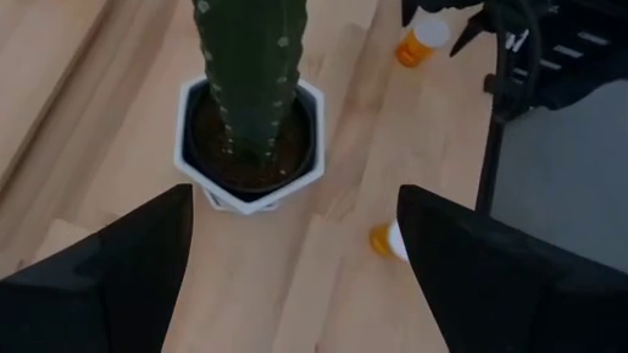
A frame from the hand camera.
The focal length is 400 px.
| the round white cap at (432, 31)_width | 1.6 in |
